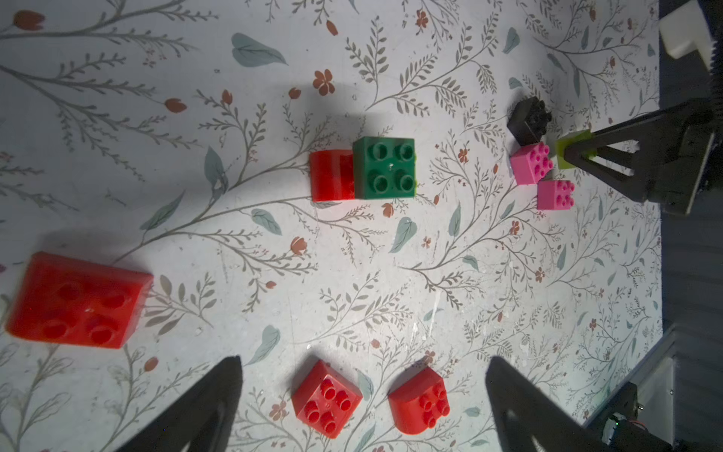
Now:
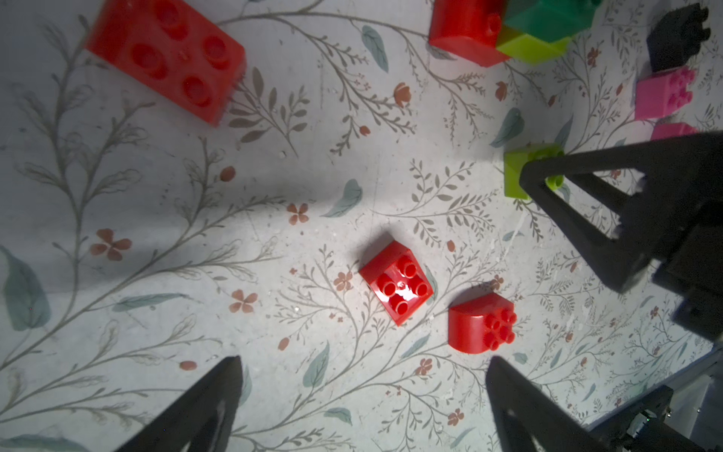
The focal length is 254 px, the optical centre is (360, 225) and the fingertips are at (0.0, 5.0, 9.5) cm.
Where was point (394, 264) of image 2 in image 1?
[316, 390]
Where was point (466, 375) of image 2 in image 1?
[422, 446]
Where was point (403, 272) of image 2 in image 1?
[324, 397]
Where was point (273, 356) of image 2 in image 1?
out of view
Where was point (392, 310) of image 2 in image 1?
[323, 431]
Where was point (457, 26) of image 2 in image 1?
[328, 194]
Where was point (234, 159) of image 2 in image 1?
[155, 350]
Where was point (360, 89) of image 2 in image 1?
[259, 256]
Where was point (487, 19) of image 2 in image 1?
[349, 185]
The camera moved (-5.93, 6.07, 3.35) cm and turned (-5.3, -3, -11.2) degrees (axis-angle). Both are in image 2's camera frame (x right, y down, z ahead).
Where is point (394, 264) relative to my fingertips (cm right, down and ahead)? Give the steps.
Match in image 1: (316, 390)
Lens distortion: small
Corrected for the turn = (316, 390) rotated by (5.3, 3, 11.2) degrees = (304, 348)
Parallax in x = 304 - 394 = -90 px
Pixels from centre = 304 - 360 = -56 px
Depth = (focal length * move right - pixels from centre * move ahead) / parallax = (254 * (-5.93) - (-56) * 3.35) / (-90) = (-1506.22 - (-187.6)) / (-90) = -1318.62 / (-90) = 14.7 cm
Right of the camera ≈ 1.9 cm
Down from the camera ≈ 2.1 cm
Offset = (right, down, depth) - fingertips = (1.9, 2.1, 14.7) - (0.0, 5.0, 9.5) = (1.9, -2.9, 5.2) cm
If I closed now, would that point be between the fingertips? no
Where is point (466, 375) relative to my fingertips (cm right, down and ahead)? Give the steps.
Match in image 1: (422, 446)
Lens distortion: small
Corrected for the turn = (422, 446) rotated by (5.3, 3, 11.2) degrees = (392, 418)
Parallax in x = 392 - 466 = -74 px
Pixels from centre = 392 - 360 = 32 px
Depth = (focal length * move right - pixels from centre * move ahead) / parallax = (254 * (-5.93) - 32 * 3.35) / (-74) = (-1506.22 - 107.2) / (-74) = -1613.42 / (-74) = 21.8 cm
Right of the camera ≈ 9.1 cm
Down from the camera ≈ 12.0 cm
Offset = (right, down, depth) - fingertips = (9.1, 12.0, 21.8) - (0.0, 5.0, 9.5) = (9.1, 7.0, 12.3) cm
If I closed now, would that point be between the fingertips? no
